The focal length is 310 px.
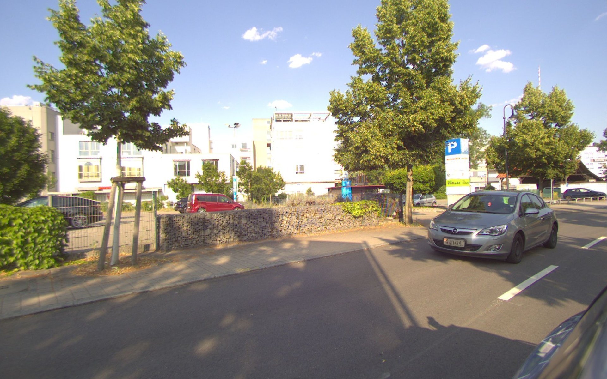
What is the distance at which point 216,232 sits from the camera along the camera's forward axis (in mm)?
7922

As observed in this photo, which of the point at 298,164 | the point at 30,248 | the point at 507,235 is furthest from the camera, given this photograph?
the point at 298,164

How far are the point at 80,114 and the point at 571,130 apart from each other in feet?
87.9

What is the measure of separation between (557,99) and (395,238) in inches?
785

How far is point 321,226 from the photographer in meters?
10.2

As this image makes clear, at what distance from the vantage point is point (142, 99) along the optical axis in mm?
5563

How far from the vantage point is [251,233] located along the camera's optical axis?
855 centimetres

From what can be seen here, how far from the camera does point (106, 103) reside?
6082 millimetres

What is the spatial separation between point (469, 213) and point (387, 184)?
19.4 m

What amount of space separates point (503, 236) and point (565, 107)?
22.2 m

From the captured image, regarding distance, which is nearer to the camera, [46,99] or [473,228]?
[46,99]

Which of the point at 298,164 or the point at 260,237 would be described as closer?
the point at 260,237

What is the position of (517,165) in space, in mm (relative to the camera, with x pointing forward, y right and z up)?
(22721, 15768, 1388)

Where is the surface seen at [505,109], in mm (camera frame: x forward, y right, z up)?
(21279, 14010, 5016)

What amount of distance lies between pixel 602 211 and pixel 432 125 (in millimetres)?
16551

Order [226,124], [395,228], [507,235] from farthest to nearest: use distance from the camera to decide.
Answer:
1. [226,124]
2. [395,228]
3. [507,235]

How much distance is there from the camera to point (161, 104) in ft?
19.5

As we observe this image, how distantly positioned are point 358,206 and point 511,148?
16033 mm

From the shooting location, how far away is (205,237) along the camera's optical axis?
7.74 metres

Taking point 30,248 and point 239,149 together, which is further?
point 239,149

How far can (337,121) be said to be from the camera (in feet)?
43.8

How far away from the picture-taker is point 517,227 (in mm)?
6272

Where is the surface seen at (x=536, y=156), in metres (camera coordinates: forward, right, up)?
(21.30, 16.11, 1.89)
